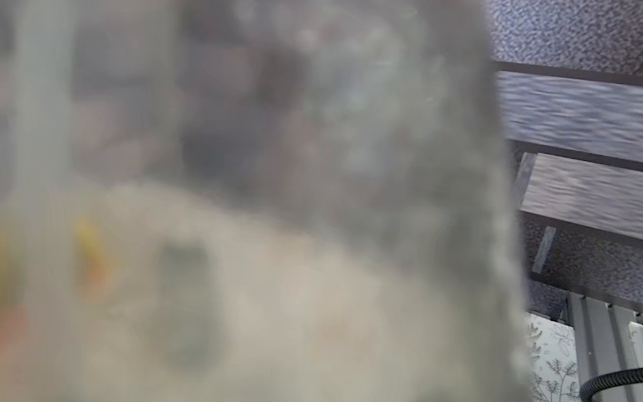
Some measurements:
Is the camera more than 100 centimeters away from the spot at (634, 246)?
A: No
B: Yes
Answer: A
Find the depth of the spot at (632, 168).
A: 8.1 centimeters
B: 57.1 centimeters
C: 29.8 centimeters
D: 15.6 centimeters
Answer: B
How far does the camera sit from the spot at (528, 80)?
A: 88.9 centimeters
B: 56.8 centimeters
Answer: B
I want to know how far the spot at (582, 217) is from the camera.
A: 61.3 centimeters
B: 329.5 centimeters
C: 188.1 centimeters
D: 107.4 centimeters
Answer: A
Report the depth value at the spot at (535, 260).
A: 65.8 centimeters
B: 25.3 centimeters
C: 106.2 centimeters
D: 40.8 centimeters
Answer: A
